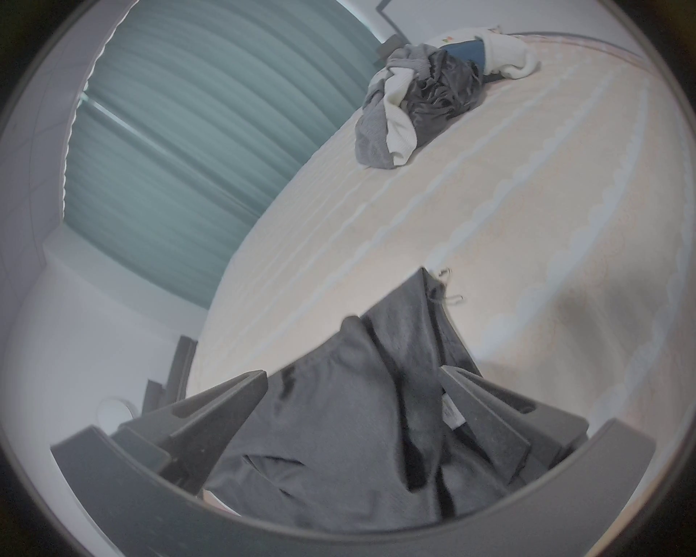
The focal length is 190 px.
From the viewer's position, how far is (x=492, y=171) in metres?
0.14

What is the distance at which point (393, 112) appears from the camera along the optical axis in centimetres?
20.3

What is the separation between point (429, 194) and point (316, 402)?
0.768 ft

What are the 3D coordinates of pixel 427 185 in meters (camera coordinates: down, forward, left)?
(-0.107, 0.192, -0.091)

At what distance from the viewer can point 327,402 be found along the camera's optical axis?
138 mm

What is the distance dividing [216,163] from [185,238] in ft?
2.79

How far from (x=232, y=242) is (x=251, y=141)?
0.98 m

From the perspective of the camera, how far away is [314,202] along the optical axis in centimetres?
44.7

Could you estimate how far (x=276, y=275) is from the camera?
388mm

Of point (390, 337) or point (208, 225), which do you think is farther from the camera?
point (208, 225)

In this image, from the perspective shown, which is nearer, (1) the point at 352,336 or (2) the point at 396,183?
(1) the point at 352,336

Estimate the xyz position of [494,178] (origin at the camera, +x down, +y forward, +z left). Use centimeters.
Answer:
(-9.2, 13.3, -13.5)

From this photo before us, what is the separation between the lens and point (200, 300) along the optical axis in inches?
82.48

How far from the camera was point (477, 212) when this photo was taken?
13.4cm

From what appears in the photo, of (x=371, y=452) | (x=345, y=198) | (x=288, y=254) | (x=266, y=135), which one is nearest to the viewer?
(x=371, y=452)

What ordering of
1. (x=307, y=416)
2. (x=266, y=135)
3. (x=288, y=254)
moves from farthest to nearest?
(x=266, y=135) > (x=288, y=254) > (x=307, y=416)

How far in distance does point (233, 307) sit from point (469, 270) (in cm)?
64.5

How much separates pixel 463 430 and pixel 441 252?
0.414 feet

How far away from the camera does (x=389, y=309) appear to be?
138 millimetres

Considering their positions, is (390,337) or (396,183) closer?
(390,337)

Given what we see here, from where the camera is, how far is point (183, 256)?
5.369 feet

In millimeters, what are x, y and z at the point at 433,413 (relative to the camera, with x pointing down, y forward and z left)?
(76, 87, -49)

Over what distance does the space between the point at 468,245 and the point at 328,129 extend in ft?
5.07
